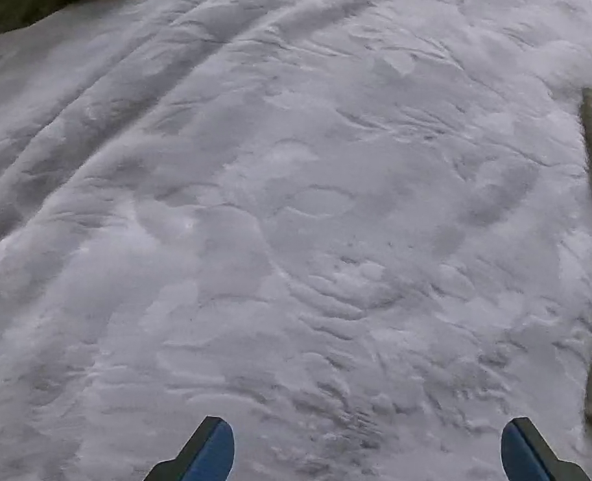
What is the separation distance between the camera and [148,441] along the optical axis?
0.461 ft

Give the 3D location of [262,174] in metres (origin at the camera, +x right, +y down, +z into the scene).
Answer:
(-0.018, -0.034, 0.202)

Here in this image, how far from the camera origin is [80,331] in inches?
6.47

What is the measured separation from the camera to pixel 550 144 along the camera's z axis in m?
0.22

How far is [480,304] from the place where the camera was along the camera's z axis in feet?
0.56

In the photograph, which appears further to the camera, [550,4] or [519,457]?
[550,4]

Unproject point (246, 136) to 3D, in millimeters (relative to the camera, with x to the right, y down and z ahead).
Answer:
(-28, -57, 213)

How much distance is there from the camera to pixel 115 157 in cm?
21.2

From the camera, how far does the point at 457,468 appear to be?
0.13 meters

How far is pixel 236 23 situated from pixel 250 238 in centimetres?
17.3

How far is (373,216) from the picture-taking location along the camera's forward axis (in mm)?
190

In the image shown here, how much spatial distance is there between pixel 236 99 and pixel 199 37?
0.07 metres

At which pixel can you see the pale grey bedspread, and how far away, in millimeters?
(266,209), 192 millimeters

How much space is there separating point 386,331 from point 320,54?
0.18 m

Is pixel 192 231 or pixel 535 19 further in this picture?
pixel 535 19

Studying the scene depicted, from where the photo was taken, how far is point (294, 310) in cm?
16.7

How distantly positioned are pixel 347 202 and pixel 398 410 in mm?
100

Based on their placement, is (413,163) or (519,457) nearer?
(519,457)
